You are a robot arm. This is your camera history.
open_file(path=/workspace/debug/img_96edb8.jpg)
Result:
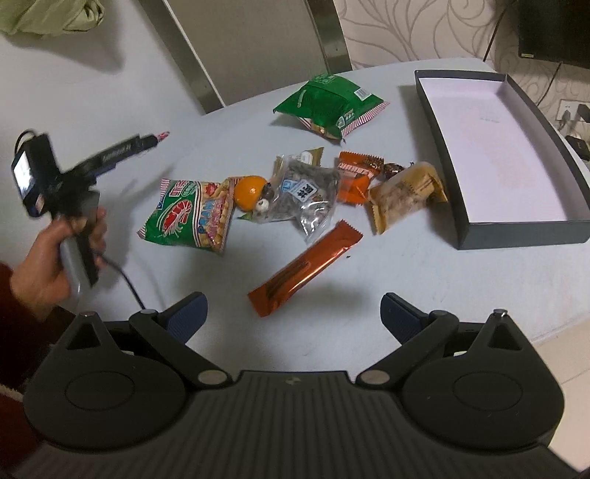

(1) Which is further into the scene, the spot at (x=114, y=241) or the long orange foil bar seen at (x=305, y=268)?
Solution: spot at (x=114, y=241)
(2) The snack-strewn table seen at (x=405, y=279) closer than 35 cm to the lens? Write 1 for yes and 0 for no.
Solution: 1
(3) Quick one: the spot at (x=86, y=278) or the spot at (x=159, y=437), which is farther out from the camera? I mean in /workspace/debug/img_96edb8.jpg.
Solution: spot at (x=86, y=278)
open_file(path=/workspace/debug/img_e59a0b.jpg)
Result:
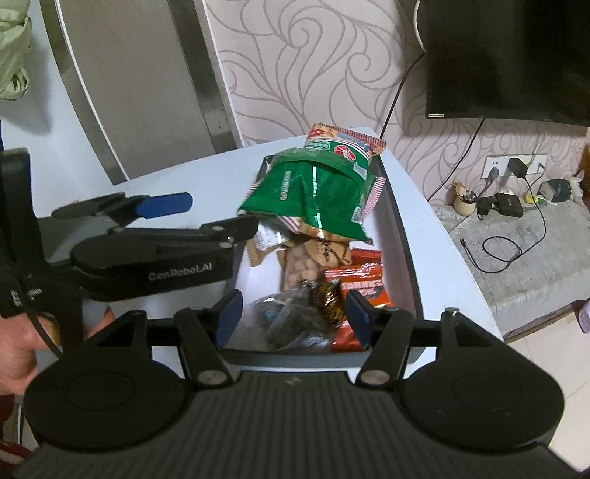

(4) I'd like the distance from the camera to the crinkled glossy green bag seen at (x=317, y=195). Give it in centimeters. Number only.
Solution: 25.2
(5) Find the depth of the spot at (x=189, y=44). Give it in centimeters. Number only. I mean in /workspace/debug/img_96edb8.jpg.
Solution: 48.8
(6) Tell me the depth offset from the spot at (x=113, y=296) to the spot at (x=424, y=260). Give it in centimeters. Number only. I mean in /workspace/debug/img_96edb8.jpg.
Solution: -10.0
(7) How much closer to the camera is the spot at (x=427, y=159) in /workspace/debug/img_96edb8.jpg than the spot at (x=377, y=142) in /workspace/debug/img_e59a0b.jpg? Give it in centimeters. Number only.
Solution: 6.0
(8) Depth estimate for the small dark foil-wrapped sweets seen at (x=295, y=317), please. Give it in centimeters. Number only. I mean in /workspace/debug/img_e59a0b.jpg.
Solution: 22.4
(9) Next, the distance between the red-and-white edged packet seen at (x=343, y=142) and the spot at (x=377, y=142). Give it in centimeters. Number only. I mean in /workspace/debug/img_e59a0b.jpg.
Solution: 5.6
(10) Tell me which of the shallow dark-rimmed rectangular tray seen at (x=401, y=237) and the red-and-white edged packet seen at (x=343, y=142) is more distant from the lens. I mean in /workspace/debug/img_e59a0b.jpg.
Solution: red-and-white edged packet
